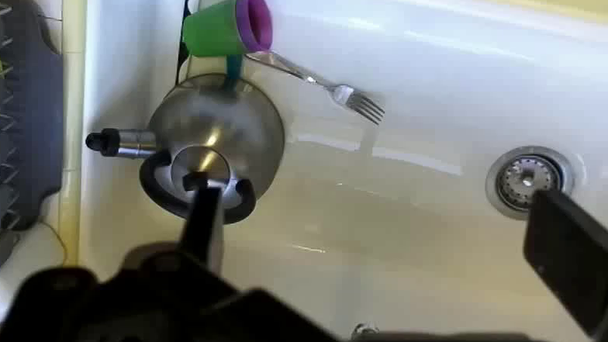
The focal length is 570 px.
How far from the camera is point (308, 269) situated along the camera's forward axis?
870 millimetres

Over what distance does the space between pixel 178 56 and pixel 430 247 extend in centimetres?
46.0

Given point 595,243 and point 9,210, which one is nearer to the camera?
point 595,243

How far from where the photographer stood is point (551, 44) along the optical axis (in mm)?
727

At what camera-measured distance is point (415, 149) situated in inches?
31.77

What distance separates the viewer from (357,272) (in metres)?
0.876

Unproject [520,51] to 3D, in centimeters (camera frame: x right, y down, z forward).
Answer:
(27.2, -15.2, 73.4)

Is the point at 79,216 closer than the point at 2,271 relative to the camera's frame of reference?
No

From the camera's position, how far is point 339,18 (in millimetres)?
745

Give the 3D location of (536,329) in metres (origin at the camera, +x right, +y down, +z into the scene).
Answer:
(0.329, 0.226, 0.846)

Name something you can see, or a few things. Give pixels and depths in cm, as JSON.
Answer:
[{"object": "kettle", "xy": [230, 116], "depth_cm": 72.6}, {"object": "green cup", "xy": [215, 30], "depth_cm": 72.7}, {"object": "fork", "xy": [343, 94], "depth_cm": 78.1}]

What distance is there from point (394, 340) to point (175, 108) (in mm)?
664

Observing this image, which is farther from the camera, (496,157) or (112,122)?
(496,157)

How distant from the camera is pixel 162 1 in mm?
723

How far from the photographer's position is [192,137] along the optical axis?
0.706 meters

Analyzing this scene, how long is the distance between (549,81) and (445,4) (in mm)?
257

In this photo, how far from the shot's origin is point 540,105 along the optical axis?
76.2cm

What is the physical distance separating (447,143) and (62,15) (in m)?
0.518
